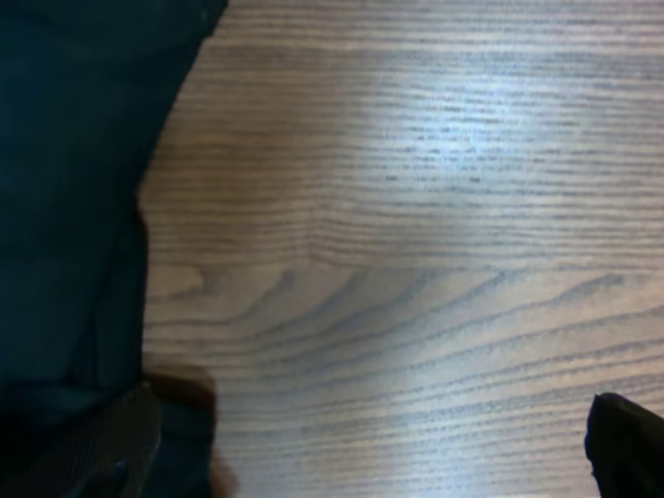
I'm trying to tell which is farther from the camera, the point at (437,451) or the point at (112,134). the point at (437,451)
How far from the camera would you say the point at (87,374) is, in m? It's about 0.202 meters away.
I'd like to know the distance between the point at (340,437) and the point at (112,134). Give it in m. Close to 0.166 meters.
Measure how far the point at (354,284) and the point at (428,440) are from each other. Give it in m. I'd say 0.087 meters.
Which is closer to where the photo was taken from, the point at (340,437) or the point at (343,180)? The nearer one is the point at (343,180).
What is the depth value of the point at (428,440), in m? 0.215 meters, roughly.
Let me know the depth of the point at (354,284). Give it in m. 0.199 meters from the camera.
